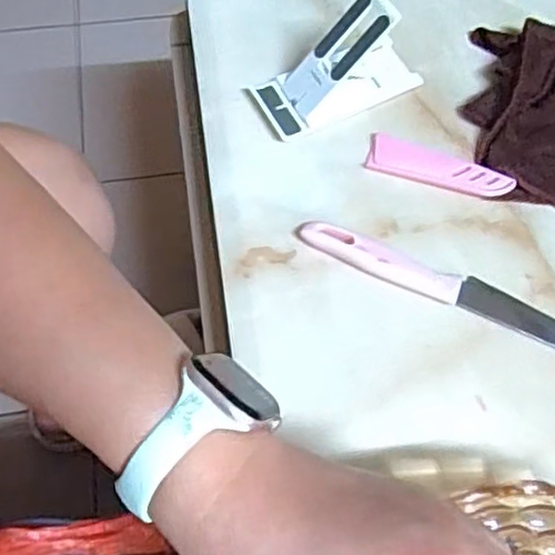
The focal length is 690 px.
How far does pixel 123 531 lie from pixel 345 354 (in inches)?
7.03

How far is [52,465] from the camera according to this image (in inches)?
30.52

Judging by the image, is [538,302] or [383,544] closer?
[383,544]

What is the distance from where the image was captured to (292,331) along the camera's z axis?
41.6 cm

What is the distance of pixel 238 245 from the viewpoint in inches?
17.10

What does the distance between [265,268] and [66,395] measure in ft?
0.618

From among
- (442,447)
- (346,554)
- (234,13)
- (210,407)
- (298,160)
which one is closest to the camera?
(346,554)

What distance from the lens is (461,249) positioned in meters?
0.442

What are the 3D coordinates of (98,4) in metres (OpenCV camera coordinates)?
(-0.386, -0.585, 1.424)

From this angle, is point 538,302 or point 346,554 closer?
point 346,554

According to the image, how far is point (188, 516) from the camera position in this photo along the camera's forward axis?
0.248 m

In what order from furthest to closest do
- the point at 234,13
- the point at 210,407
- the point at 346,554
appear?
the point at 234,13
the point at 210,407
the point at 346,554

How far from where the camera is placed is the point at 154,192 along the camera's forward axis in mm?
950

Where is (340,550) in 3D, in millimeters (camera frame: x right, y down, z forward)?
(21, 89, 235)

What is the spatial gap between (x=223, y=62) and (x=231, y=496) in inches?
13.23

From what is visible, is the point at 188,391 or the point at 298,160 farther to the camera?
the point at 298,160

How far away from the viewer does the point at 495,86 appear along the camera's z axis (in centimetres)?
48.6

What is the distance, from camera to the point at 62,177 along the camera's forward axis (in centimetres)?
38.1

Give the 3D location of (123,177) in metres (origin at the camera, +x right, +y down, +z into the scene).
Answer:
(-0.216, -0.141, 0.954)

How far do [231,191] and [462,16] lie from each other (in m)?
0.242

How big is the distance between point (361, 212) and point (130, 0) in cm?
118.5

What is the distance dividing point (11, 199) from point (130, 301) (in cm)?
6.7

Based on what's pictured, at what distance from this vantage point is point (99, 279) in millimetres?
286
